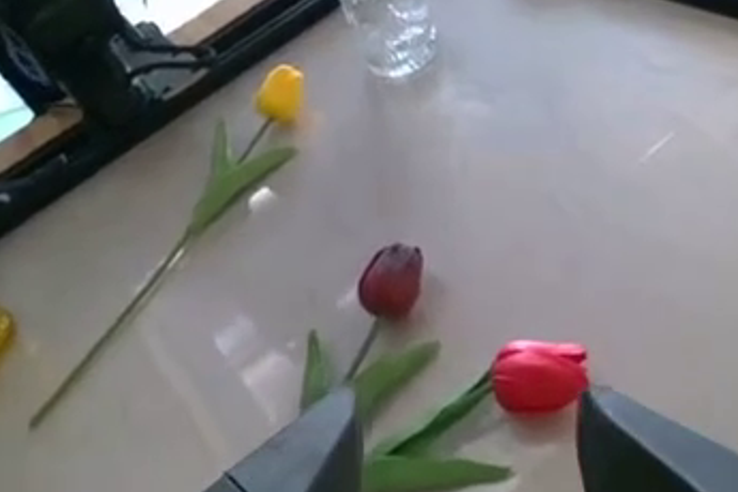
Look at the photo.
Looking down the gripper's axis, how far ahead of the tips is the dark maroon tulip at pixel column 390, row 283? -> 0.266 meters.
How big is the gap between the gripper tips and the red tulip at pixel column 537, row 369? -> 0.217 meters.
Determine whether the long leaf at pixel column 394, row 369 is within 0.2 meters of the end-effector fingertips. -> No.
how far left-right is the dark maroon tulip at pixel column 390, row 283 relative to the hand -> 0.027 meters left.
